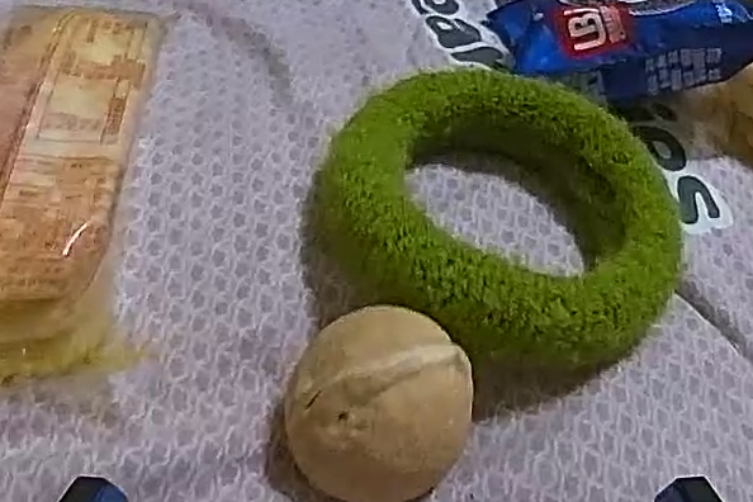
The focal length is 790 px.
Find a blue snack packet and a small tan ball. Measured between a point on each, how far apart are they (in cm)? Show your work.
Blue snack packet: at (611, 34), depth ~ 18.7 cm
Small tan ball: at (379, 401), depth ~ 12.0 cm
Difference in the image plane ~ 9.8 cm
Depth difference = 18.7 - 12.0 = 6.7 cm
Distance = sqrt(difference in the image plane**2 + depth difference**2) = sqrt(9.8**2 + 6.7**2) = 11.9 cm
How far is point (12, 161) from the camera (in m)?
0.130
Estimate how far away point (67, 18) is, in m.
0.154
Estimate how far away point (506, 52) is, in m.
0.223
